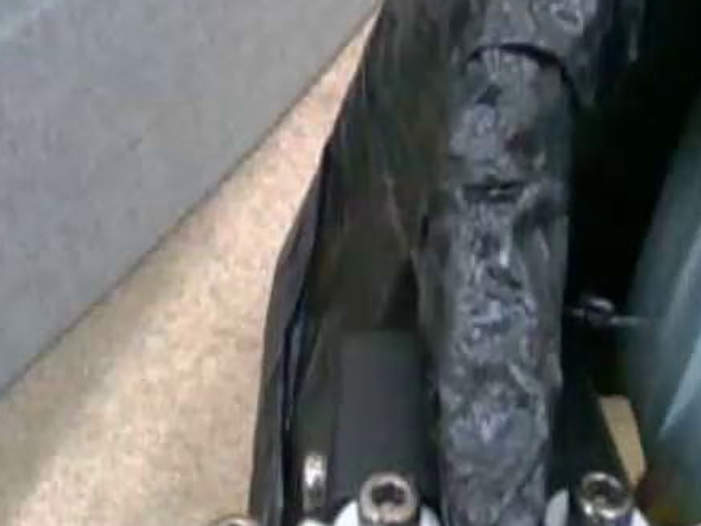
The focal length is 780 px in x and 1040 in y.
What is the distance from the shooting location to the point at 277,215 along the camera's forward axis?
57.3 cm

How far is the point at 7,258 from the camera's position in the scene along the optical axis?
0.460 m

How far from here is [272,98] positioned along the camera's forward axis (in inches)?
23.41

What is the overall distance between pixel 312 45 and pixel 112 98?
0.181 m

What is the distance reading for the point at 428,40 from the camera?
4.77 inches

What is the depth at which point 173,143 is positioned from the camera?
20.84 inches

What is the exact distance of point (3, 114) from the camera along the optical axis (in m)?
0.421

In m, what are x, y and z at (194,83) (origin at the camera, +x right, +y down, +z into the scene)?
(-0.103, -0.088, 0.522)

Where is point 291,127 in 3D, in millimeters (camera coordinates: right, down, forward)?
(-45, -79, 616)

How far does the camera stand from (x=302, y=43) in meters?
0.598

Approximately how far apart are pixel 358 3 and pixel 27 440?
1.153 feet

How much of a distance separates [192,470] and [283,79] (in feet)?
0.777

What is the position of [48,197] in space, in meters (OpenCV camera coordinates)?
(-0.177, -0.029, 0.465)

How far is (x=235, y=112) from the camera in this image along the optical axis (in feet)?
1.850

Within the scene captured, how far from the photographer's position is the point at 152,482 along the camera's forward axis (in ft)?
1.544

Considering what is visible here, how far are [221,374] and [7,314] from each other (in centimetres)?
13.2
